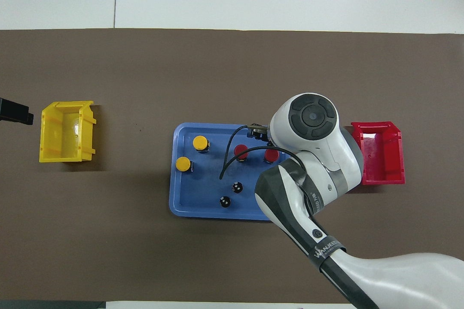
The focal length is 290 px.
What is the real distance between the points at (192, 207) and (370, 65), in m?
0.677
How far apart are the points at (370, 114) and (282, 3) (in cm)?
43.7
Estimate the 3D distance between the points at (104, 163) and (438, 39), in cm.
105.8
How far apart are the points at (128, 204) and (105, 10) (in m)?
0.603
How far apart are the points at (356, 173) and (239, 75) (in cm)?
53.6
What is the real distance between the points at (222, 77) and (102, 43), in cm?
37.7
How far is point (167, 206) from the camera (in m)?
0.839
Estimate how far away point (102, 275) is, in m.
0.813
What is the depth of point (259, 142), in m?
0.858
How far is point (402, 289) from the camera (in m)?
0.338
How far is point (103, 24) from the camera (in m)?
0.901
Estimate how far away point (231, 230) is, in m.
0.837
